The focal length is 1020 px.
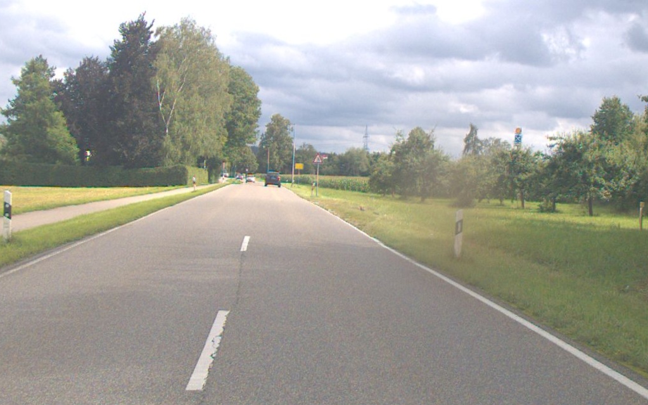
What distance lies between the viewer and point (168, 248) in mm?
18954

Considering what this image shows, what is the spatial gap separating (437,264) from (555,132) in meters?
61.3

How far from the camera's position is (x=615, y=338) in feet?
30.8

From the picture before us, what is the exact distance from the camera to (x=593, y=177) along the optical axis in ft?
242

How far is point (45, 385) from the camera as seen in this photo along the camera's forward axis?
7.38m

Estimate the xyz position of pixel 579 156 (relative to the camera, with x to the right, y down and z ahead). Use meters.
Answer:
(19.16, -3.27, 76.49)

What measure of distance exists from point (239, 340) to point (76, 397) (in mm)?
2410

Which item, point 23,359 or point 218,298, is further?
point 218,298

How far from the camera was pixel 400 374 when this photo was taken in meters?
7.83

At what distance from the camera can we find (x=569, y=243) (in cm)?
2308

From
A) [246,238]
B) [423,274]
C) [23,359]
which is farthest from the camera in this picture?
[246,238]

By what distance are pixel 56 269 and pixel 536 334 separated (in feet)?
26.4

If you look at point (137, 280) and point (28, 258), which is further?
point (28, 258)

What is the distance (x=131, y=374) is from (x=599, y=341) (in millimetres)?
4376

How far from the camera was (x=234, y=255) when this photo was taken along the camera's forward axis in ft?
59.0

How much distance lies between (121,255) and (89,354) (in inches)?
362

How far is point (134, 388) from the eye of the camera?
7.32 m

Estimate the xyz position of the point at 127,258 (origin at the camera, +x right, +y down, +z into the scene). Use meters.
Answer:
(-3.25, 0.89, 17.00)

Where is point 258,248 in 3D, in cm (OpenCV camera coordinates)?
(-125, 83, 1948)

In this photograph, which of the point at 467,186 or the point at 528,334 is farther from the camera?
the point at 467,186

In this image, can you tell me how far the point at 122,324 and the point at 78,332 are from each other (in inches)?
20.3

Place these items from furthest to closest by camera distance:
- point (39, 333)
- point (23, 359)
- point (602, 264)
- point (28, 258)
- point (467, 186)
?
point (467, 186) → point (602, 264) → point (28, 258) → point (39, 333) → point (23, 359)

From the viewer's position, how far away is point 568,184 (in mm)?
74309
